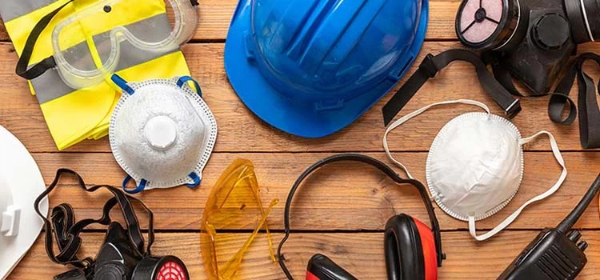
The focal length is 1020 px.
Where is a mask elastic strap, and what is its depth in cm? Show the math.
Pixel: (530, 201)
Opposite edges: (483, 240), (560, 151)
Apparent size = sqrt((560 - 483)^2 + (240 - 151)^2) = 118 px
Actual size ≈ 14.6 cm
Depth = focal length * actual size / apparent size = 1020 * 14.6 / 118 = 126.2 cm
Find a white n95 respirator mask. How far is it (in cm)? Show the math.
Pixel: (478, 166)
Opposite edges: (391, 124), (545, 198)
Apparent size = sqrt((545 - 391)^2 + (198 - 124)^2) = 171 px
Actual size ≈ 21.0 cm
Depth = focal length * actual size / apparent size = 1020 * 21.0 / 171 = 125.3 cm
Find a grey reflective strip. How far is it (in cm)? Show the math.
Pixel: (126, 59)
Opposite edges: (35, 91), (170, 26)
Apparent size = sqrt((170 - 35)^2 + (91 - 26)^2) = 150 px
Actual size ≈ 18.4 cm
Depth = focal length * actual size / apparent size = 1020 * 18.4 / 150 = 125.1 cm
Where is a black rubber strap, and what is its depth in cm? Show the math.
Pixel: (441, 64)
Opposite edges: (394, 94), (518, 99)
Apparent size = sqrt((518 - 394)^2 + (99 - 94)^2) = 124 px
Actual size ≈ 15.4 cm
Depth = focal length * actual size / apparent size = 1020 * 15.4 / 124 = 126.7 cm
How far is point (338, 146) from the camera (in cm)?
128.6
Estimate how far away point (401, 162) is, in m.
1.288
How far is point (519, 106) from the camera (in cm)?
127.8
